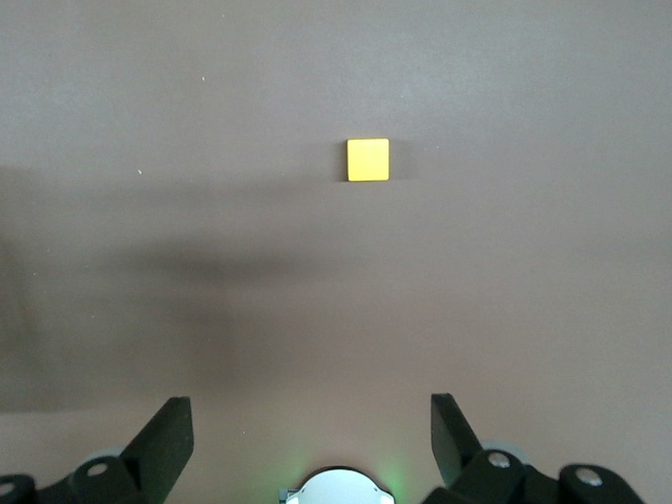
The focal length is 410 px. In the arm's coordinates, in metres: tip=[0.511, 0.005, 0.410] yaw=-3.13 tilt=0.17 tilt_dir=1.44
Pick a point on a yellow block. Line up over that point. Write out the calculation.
Yellow block: at (368, 152)
Where the gripper would land: (334, 210)
Error right in the image ≈ 0.044 m
Error up in the image ≈ 0.078 m
Image right, in the arm's axes = (cos(yaw), sin(yaw)) = (cos(-3.13), sin(-3.13)) = (-1.000, -0.012)
Image up, in the arm's axes = (-sin(yaw), cos(yaw)) = (0.012, -1.000)
Move = error right · image right + error up · image up = 0.044 · (-1.000, -0.012) + 0.078 · (0.012, -1.000) = (-0.043, -0.079) m
Goal = tip + move = (0.511, 0.005) + (-0.043, -0.079) = (0.468, -0.074) m
Distance to move = √((-0.043)² + (-0.079)²) = 0.090 m
Lined up before the move (within 0.02 m)? 0.090 ≥ 0.02, so no
